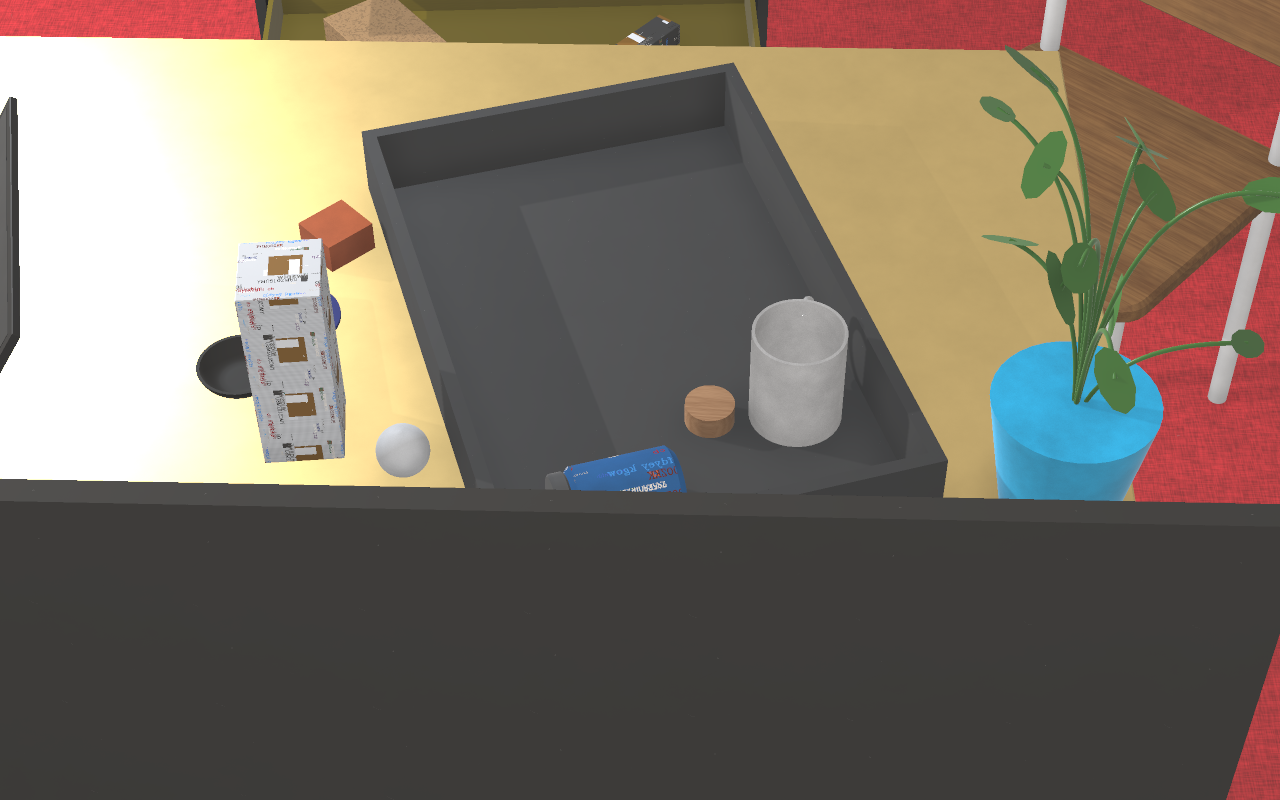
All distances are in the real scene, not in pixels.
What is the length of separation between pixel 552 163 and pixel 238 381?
1.428 feet

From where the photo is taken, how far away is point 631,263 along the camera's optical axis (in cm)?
219.0

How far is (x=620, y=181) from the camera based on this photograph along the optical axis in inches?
89.78

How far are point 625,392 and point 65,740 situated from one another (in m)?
0.65

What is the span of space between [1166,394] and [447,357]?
1.63 m

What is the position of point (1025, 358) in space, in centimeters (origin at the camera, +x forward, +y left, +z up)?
(190.6, -33.7, 3.6)

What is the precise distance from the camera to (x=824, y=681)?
1.56 metres

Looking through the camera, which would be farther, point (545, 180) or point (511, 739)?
point (545, 180)

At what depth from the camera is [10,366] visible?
209.7 centimetres

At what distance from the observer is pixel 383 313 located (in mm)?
2146

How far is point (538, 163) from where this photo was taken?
2302 millimetres

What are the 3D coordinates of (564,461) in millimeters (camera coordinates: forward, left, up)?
(2001, 69, -56)

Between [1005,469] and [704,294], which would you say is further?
[704,294]

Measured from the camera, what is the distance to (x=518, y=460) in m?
2.00

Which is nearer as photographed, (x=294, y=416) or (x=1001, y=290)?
(x=294, y=416)

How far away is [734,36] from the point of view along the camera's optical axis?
3.51 metres

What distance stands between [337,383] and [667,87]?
531mm
